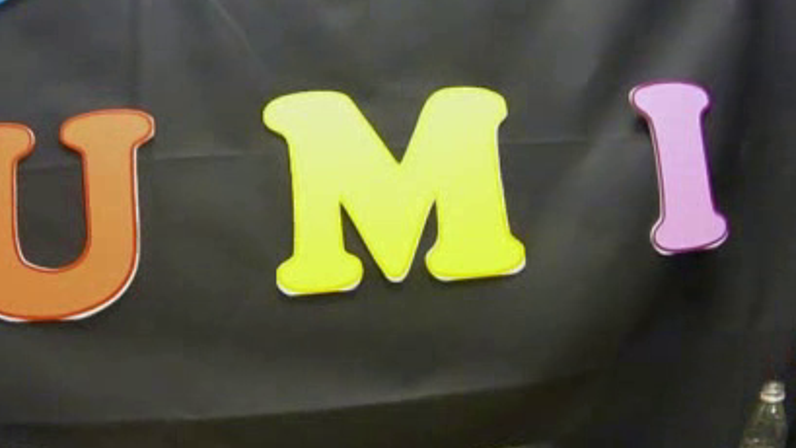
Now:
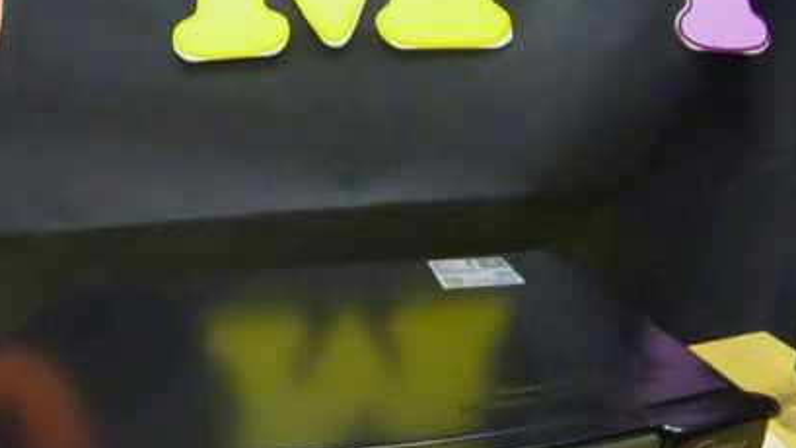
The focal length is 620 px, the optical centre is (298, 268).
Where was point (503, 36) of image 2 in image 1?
[518, 264]
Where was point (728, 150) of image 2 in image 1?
[692, 324]
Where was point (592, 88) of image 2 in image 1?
[584, 295]
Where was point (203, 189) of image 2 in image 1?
[300, 388]
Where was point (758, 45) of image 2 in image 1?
[717, 239]
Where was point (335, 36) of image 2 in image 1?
[396, 273]
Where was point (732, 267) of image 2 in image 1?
[691, 420]
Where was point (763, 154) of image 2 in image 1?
[722, 321]
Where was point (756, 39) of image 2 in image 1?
[716, 235]
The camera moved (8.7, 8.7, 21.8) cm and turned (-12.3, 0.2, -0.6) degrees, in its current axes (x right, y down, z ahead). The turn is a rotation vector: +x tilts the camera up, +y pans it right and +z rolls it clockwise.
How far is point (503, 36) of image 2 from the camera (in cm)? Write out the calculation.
Match in image 1: (518, 264)
Lens distortion: too large to triangulate
Estimated depth ≈ 56.0 cm
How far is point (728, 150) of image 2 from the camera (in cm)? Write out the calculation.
Match in image 1: (692, 324)
Lens distortion: too large to triangulate
Estimated depth ≈ 60.5 cm
